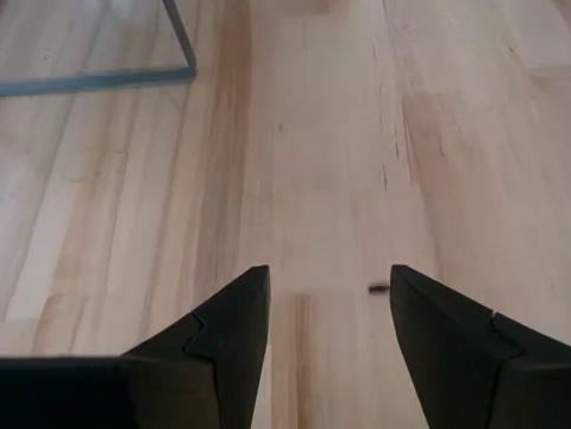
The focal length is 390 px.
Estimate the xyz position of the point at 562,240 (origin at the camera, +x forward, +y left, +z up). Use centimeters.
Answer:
(21.1, -15.6, -1.4)

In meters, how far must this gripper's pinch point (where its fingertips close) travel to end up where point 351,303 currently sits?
0.108

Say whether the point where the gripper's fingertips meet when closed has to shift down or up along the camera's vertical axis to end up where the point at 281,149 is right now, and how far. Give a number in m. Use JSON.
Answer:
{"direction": "up", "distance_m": 0.065}

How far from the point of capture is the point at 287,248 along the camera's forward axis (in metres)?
0.231

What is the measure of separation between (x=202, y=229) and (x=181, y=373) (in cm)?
20.1

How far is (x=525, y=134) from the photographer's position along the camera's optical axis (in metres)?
0.247

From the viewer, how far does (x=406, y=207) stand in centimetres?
23.3

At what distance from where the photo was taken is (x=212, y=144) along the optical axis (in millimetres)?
275

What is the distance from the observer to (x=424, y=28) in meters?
0.306

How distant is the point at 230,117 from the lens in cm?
28.6

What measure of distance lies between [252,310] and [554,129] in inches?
10.15

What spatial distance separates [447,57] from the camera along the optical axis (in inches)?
11.31

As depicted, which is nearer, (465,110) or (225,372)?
(225,372)

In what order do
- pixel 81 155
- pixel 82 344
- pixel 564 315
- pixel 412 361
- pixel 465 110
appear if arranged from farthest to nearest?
pixel 81 155
pixel 465 110
pixel 82 344
pixel 564 315
pixel 412 361

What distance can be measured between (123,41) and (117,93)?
64 millimetres

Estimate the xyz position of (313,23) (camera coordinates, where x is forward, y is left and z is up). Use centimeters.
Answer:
(32.5, -2.4, 16.1)

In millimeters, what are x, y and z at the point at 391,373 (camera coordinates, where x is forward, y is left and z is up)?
(191, -54, -80)

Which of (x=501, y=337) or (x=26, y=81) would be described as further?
(x=26, y=81)

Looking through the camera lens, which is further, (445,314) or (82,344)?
(82,344)

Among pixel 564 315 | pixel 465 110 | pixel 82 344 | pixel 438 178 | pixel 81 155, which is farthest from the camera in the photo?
pixel 81 155

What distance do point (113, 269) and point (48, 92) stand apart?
0.183 meters

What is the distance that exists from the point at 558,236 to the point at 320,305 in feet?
0.463

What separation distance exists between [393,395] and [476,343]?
14.2 centimetres

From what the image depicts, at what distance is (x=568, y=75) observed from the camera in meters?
0.265

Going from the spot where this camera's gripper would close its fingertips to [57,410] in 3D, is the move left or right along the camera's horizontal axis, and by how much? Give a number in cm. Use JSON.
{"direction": "left", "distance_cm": 3.5}

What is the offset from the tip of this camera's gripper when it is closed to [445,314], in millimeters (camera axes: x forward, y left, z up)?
(-36, -18, 1)

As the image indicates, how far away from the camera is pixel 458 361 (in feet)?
0.226
